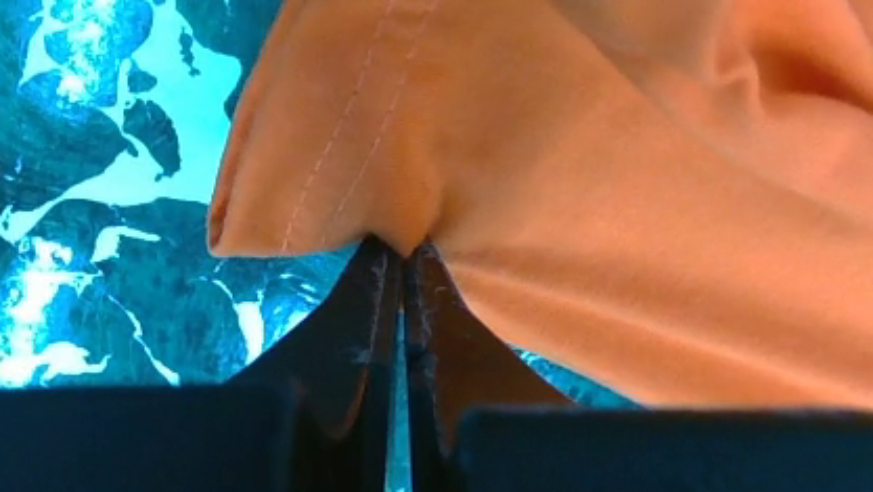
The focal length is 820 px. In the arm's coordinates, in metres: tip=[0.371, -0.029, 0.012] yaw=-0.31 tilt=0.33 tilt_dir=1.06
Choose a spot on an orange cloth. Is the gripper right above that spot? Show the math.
Orange cloth: at (685, 9)
Where the gripper would land: (405, 264)
Gap right in the image ~ 0.040 m
Gap up in the image ~ 0.052 m
Image right, in the arm's axes = (cos(yaw), sin(yaw)) = (cos(-0.31), sin(-0.31)) = (0.952, -0.305)
Image up, in the arm's axes = (-sin(yaw), cos(yaw)) = (0.305, 0.952)
Move = gap right * image right + gap up * image up = 0.040 * (0.952, -0.305) + 0.052 * (0.305, 0.952) = (0.054, 0.037) m
Target = tip + move = (0.371, -0.029) + (0.054, 0.037) = (0.425, 0.008) m
Distance to move = sqrt(0.054**2 + 0.037**2) = 0.065 m
Lined up (within 0.02 m)? 0.065 >= 0.02, so no
